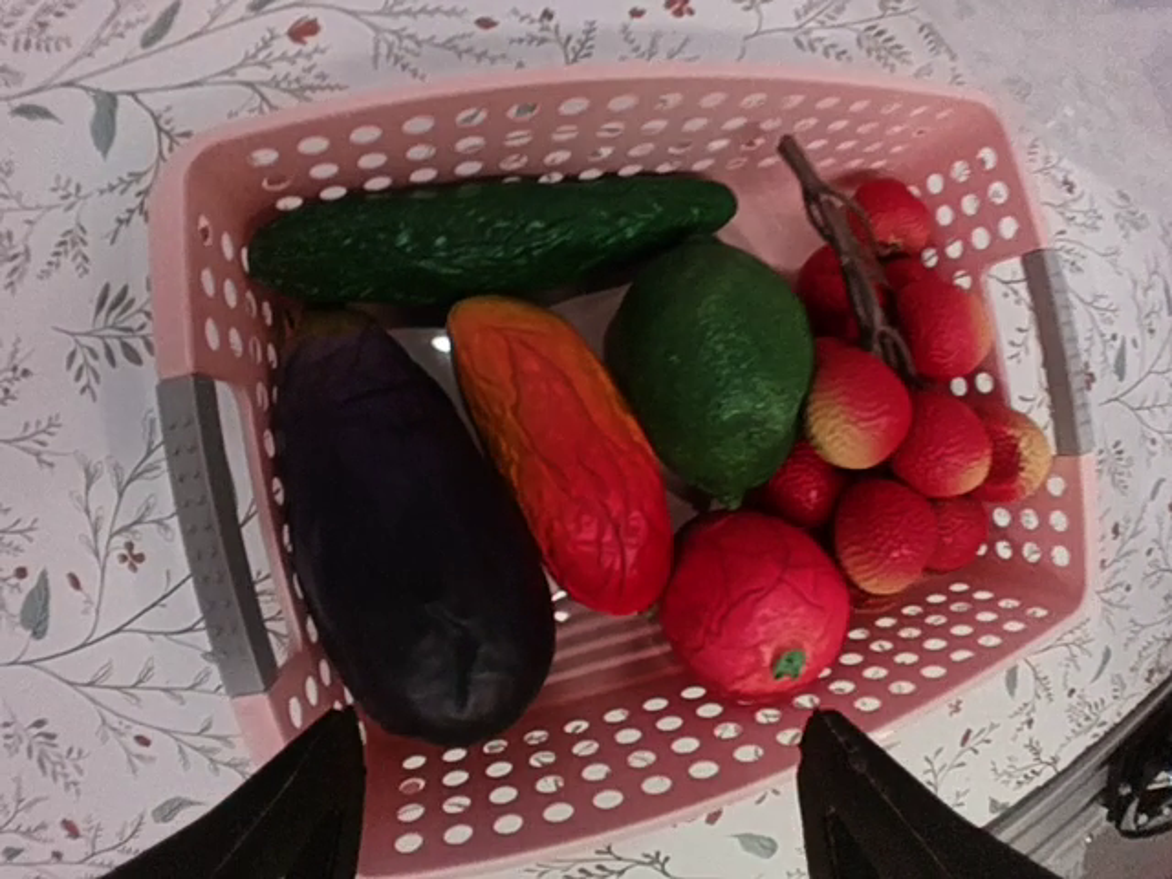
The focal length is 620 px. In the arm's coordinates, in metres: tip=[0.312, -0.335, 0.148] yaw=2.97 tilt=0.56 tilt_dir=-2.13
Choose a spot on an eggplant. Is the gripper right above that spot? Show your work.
Eggplant: pixel (416, 557)
Where the gripper would land: (525, 644)
Error right in the picture ≈ -0.028 m
Error up in the picture ≈ 0.023 m
Picture right, in the arm's axes = (cos(yaw), sin(yaw)) = (cos(2.97), sin(2.97)) = (-0.985, 0.171)
Picture up, in the arm's axes = (-sin(yaw), cos(yaw)) = (-0.171, -0.985)
Move = error right · picture right + error up · picture up = -0.028 · (-0.985, 0.171) + 0.023 · (-0.171, -0.985) = (0.024, -0.027) m
Goal = tip + move = (0.312, -0.335) + (0.024, -0.027) = (0.336, -0.362) m
Length of the move = √(0.024² + (-0.027)²) = 0.036 m
Lined up (within 0.02 m)? 0.036 ≥ 0.02, so no
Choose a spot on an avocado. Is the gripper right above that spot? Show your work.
Avocado: pixel (709, 347)
Where the gripper would land: (525, 644)
Error right in the picture ≈ 0.053 m
Error up in the picture ≈ 0.081 m
Picture right, in the arm's axes = (cos(yaw), sin(yaw)) = (cos(2.97), sin(2.97)) = (-0.985, 0.171)
Picture up, in the arm's axes = (-sin(yaw), cos(yaw)) = (-0.171, -0.985)
Move = error right · picture right + error up · picture up = 0.053 · (-0.985, 0.171) + 0.081 · (-0.171, -0.985) = (-0.066, -0.071) m
Goal = tip + move = (0.312, -0.335) + (-0.066, -0.071) = (0.246, -0.406) m
Length of the move = √((-0.066)² + (-0.071)²) = 0.097 m
Lined up (within 0.02 m)? 0.097 ≥ 0.02, so no
